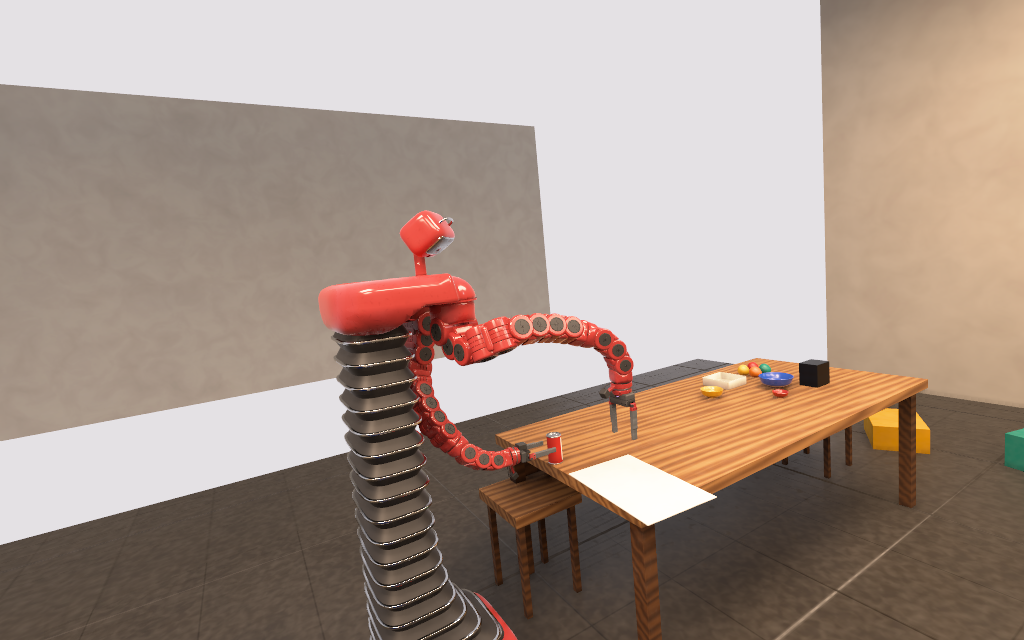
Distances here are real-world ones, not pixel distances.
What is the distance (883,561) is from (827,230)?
12.597ft

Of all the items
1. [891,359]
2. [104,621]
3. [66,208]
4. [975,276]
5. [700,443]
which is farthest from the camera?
[66,208]

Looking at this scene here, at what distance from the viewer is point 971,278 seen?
410.8 centimetres

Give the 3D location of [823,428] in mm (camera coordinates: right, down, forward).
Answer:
(1370, 477, 2070)

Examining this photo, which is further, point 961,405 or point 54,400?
point 54,400

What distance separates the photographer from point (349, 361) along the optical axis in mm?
1422

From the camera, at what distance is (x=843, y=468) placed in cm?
320.9

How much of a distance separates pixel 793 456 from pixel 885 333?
2.27 meters

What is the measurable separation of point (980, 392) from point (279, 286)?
858.0cm

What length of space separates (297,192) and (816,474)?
7653 mm

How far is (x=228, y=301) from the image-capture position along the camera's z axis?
7.13 metres

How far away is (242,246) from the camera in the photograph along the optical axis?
23.568 feet

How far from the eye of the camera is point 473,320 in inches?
59.46

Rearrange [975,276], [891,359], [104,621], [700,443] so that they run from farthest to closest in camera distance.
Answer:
[891,359] → [975,276] → [104,621] → [700,443]

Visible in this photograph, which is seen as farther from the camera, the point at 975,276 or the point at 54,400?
the point at 54,400

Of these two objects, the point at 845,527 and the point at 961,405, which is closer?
the point at 845,527

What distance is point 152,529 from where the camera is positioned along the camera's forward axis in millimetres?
3275

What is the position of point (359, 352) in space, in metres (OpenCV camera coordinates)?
(-0.457, 0.097, 1.410)

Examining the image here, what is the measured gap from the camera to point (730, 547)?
8.139 feet

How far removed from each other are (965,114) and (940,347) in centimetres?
203.6

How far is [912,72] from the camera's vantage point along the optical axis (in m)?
4.26

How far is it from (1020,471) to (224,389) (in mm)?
8655

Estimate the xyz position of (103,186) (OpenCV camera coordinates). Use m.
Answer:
(-5.501, -1.798, 6.337)
